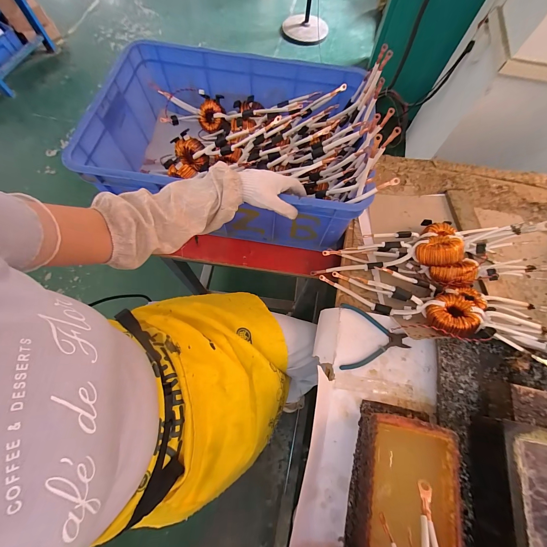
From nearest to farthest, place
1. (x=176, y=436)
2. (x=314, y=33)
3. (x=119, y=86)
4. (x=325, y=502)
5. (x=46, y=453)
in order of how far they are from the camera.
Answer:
(x=46, y=453)
(x=176, y=436)
(x=325, y=502)
(x=119, y=86)
(x=314, y=33)

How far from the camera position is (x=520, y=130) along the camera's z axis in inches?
36.99

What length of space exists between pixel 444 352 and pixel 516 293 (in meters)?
0.245

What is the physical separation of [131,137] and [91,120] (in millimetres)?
135

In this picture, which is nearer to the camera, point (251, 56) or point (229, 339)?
point (229, 339)

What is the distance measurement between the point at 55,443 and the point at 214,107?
0.754m

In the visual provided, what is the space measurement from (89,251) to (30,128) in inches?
79.04

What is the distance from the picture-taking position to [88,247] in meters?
0.310

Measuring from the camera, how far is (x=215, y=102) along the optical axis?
2.210 feet

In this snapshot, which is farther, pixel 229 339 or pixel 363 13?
pixel 363 13

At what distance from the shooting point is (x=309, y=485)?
40.5cm

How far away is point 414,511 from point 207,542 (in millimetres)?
1033

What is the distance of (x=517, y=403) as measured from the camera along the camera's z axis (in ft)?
1.302

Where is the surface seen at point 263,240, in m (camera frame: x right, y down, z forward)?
(-0.025, -0.085, 0.643)

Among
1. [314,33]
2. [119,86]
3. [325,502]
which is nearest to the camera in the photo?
[325,502]

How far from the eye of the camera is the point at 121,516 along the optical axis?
0.306 metres

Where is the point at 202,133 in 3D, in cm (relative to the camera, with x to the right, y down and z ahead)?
(-20.3, -40.0, 71.3)

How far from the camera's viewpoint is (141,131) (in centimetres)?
69.3

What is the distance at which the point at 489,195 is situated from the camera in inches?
25.49

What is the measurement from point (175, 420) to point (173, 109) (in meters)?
0.787

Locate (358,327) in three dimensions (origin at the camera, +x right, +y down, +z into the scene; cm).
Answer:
(17.2, 10.8, 50.1)

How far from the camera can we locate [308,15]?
1925mm

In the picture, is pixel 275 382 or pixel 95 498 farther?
pixel 275 382
